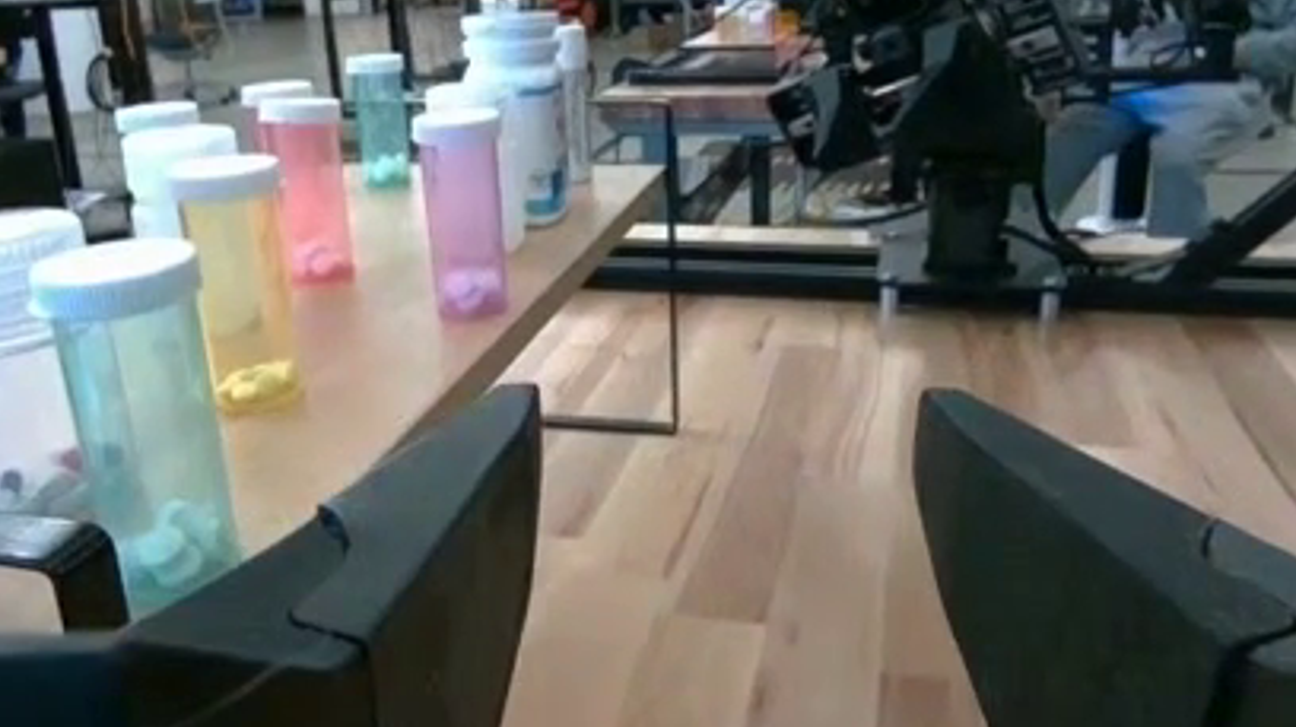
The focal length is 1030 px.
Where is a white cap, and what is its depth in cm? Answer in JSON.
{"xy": [109, 280], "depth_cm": 16.2}
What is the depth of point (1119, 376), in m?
0.601
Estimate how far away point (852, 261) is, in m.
0.783
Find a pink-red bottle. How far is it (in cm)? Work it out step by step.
Pixel: (462, 128)
Opposite edges: (454, 108), (468, 318)
Span in the image = sqrt((468 - 454)^2 + (318 - 108)^2) = 210 px
Real span: about 6.4 cm
Depth = focal length * real span / span in the image = 1030 * 6.4 / 210 = 31.4 cm
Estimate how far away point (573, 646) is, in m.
0.391
